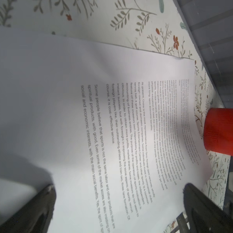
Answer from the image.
- Next target the printed page at pixel 53,101: what gripper-frame move gets the fingertips there, in m? Answer in JSON. Positive means right and up and forward.
- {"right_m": -0.046, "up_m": 0.055, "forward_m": 0.027}
